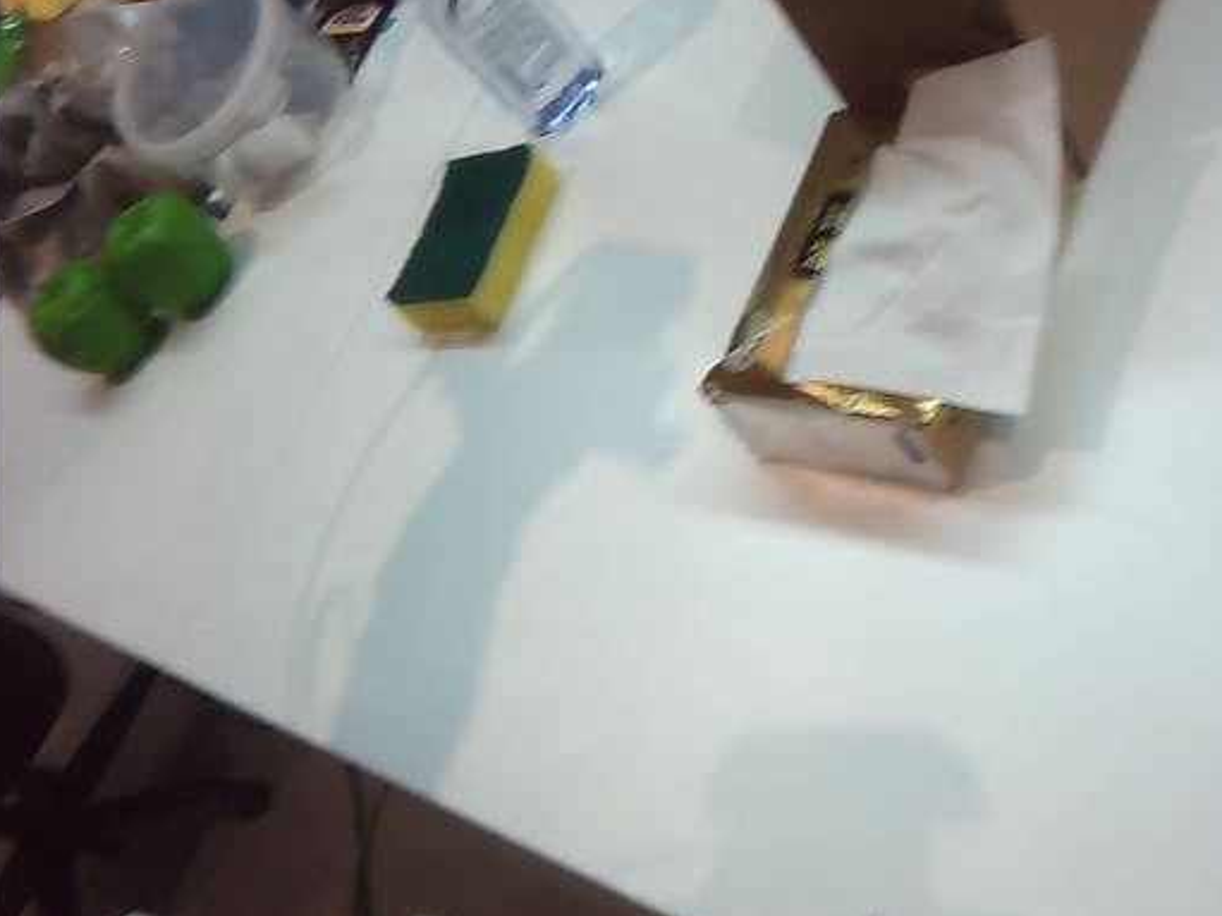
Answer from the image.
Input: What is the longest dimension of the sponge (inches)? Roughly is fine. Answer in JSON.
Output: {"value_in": 5}
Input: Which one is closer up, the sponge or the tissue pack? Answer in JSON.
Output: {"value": "tissue pack"}
